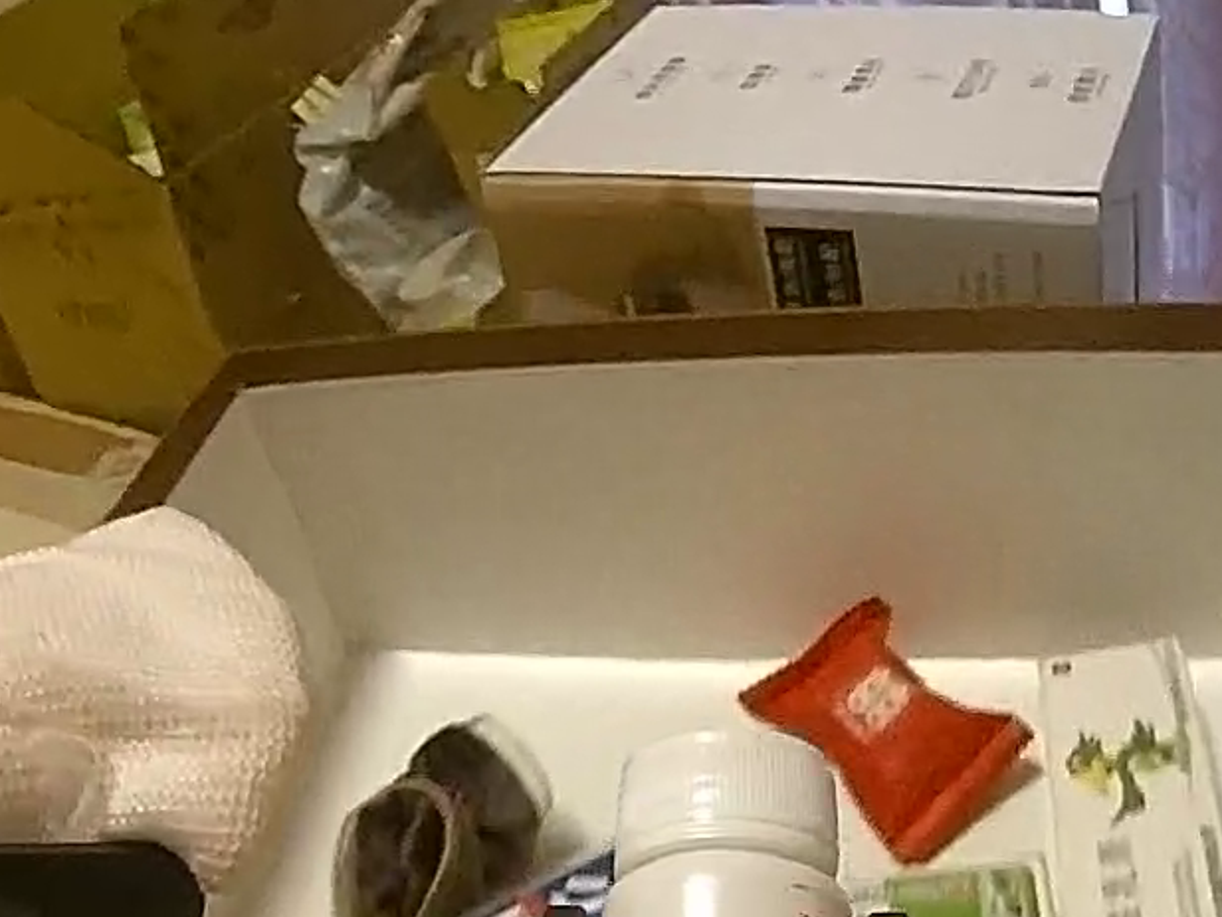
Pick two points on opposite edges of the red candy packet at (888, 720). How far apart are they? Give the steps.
True size ~ 6.3 cm
Opposite edges: (812, 645), (979, 809)
Size in pixels = sqrt((979 - 812)**2 + (809 - 645)**2) = 234 px
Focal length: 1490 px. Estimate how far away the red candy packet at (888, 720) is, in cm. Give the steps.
Depth = focal length * true size / size in pixels = 1490 * 6.3 / 234 = 40.1 cm
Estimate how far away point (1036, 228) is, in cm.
36.7
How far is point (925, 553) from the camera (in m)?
0.402
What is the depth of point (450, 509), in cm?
42.3
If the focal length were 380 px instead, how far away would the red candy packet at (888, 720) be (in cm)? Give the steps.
Depth = focal length * true size / size in pixels = 380 * 6.3 / 234 = 10.2 cm
